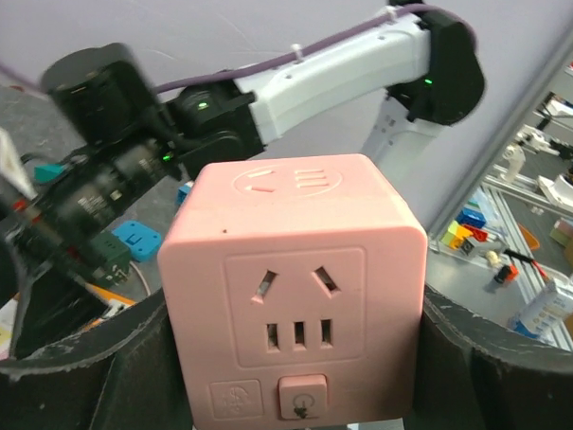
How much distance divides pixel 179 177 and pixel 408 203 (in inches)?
24.07

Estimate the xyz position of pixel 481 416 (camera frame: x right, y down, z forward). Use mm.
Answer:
(33, 34, 67)

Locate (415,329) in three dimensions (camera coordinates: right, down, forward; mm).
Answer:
(31, 27, 96)

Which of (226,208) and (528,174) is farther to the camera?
(528,174)

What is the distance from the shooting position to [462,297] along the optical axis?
2.563ft

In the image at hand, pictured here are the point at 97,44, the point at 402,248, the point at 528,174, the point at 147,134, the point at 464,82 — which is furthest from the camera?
the point at 528,174

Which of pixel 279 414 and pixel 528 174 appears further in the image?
pixel 528 174

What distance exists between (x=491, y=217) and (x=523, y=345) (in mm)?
1119

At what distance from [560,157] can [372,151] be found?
1152 mm

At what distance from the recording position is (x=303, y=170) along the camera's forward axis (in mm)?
123

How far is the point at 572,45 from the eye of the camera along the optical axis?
25.26 inches

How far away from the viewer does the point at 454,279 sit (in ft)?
2.677

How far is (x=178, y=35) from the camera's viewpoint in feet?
2.501

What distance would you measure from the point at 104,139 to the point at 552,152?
1.373 m

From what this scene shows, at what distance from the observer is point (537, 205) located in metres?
1.263

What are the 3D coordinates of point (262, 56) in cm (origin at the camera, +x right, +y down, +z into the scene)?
(-4.3, -29.3, 76.0)

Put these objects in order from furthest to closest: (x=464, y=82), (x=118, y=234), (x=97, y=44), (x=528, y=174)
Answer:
(x=528, y=174) → (x=97, y=44) → (x=118, y=234) → (x=464, y=82)

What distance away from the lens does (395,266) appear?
3.58 inches

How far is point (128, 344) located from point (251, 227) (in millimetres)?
34

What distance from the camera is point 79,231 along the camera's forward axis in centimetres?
32.2

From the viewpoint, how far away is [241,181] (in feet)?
0.389

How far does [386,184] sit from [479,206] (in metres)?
1.114

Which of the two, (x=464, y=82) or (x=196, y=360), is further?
(x=464, y=82)
